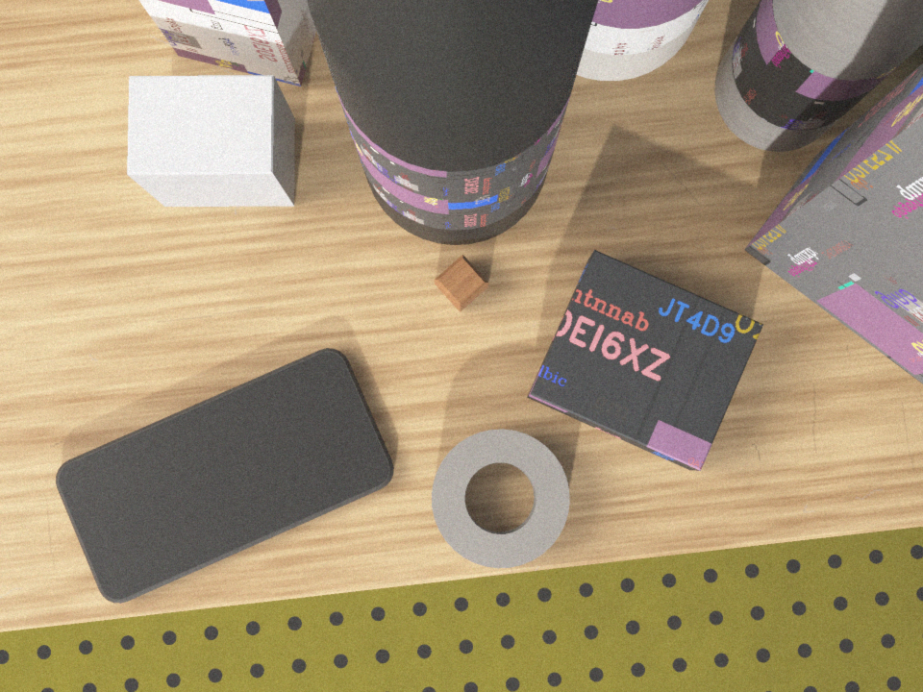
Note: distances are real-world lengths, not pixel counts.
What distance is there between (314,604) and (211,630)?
0.386 feet

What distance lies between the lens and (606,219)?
1.988 feet

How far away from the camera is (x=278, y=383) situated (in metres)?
0.591

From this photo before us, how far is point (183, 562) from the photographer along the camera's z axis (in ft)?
1.916

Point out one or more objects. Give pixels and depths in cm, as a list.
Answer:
- block [461,283]: 58.6 cm
- box [212,140]: 53.8 cm

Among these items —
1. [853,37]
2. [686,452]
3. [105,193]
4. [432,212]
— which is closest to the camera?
[853,37]

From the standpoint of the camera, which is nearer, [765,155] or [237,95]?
[237,95]

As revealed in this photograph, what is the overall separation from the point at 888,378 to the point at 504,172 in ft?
0.781

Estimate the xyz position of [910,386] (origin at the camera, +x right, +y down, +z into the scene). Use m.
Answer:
(0.209, 0.019, 0.599)

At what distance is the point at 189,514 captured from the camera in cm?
58.6

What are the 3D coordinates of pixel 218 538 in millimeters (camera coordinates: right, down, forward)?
(-110, 88, 585)

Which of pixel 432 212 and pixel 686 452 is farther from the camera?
pixel 686 452

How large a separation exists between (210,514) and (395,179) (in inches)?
7.54

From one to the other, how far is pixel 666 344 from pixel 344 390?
5.81 inches

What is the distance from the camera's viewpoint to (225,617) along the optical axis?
4.667 feet

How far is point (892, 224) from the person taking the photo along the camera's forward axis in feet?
1.492

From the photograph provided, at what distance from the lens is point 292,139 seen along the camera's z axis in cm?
60.1

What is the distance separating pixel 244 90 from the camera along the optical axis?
54.0cm
